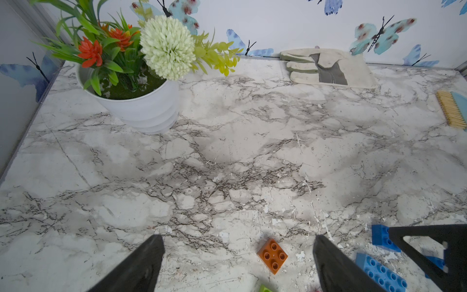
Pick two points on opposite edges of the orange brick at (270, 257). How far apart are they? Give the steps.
Physical size ≈ 3.2 cm
Edges: (264, 263), (281, 248)
Apparent size = √((281 − 264)² + (263 − 248)²) = 23 px
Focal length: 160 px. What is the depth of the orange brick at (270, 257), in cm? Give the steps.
Depth = focal length × physical size ÷ apparent size = 160 × 3.2 ÷ 23 = 22.3 cm
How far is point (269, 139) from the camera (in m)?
0.340
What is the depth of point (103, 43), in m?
0.181
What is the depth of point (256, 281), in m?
0.242
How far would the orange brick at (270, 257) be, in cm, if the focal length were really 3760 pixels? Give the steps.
Depth = focal length × physical size ÷ apparent size = 3760 × 3.2 ÷ 23 = 523.1 cm
